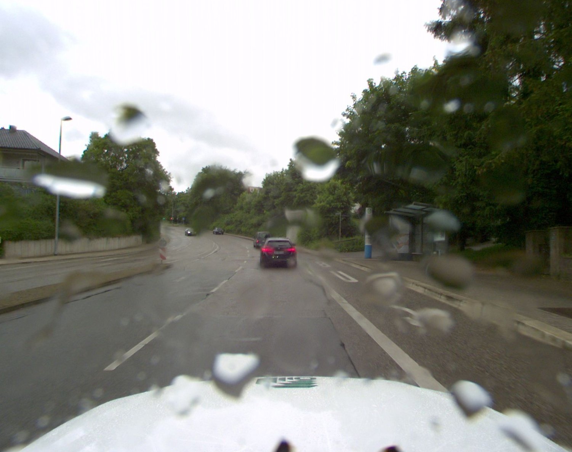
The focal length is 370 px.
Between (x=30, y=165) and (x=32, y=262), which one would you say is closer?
(x=32, y=262)

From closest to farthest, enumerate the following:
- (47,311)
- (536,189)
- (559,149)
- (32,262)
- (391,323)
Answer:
1. (391,323)
2. (47,311)
3. (559,149)
4. (536,189)
5. (32,262)

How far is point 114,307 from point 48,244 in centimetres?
2338

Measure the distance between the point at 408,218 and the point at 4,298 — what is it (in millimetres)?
20061

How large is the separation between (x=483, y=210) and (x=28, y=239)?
27811 millimetres

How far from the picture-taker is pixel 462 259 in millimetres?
20212

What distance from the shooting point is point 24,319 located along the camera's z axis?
271 inches

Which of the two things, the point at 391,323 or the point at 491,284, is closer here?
the point at 391,323

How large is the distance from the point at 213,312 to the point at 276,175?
2778 inches

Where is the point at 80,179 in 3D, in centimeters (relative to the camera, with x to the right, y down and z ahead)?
(-2864, -641, 5136)

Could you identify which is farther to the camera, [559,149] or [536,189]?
[536,189]

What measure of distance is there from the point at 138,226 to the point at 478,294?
44.9 m

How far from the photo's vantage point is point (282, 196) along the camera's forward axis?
234ft

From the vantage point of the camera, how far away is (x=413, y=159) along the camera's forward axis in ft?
66.3

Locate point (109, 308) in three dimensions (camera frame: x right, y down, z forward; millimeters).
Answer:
(-3854, 1789, 7965)

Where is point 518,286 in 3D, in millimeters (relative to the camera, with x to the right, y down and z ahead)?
(6525, 1693, 10443)

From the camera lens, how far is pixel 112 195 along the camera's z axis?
39694 mm

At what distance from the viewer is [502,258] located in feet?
64.1

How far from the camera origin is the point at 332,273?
15.8 metres

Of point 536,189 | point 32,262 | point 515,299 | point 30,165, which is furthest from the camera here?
point 30,165

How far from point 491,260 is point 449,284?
9713 mm

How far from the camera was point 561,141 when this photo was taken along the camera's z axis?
9.92 m

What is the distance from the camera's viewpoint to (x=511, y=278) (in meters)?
12.4
